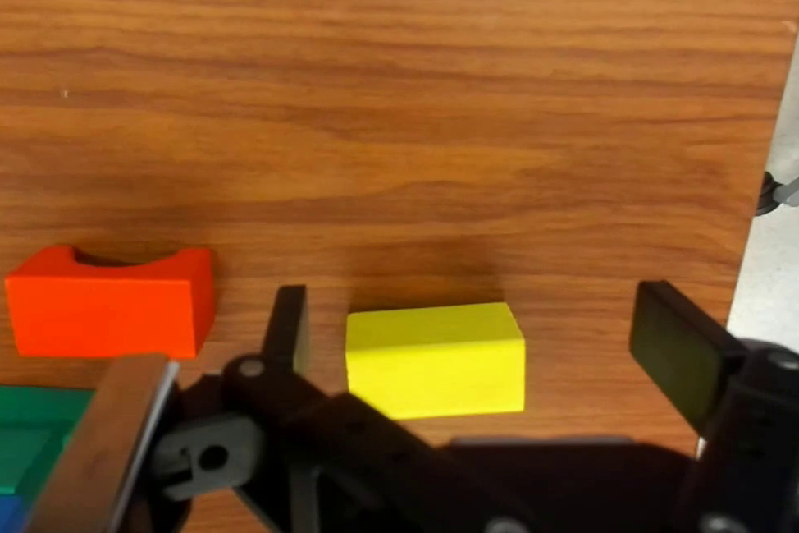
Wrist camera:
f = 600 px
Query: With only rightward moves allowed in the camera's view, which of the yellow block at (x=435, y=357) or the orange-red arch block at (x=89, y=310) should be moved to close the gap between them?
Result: The orange-red arch block.
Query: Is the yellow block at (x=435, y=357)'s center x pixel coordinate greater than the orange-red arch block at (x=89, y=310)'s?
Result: Yes.
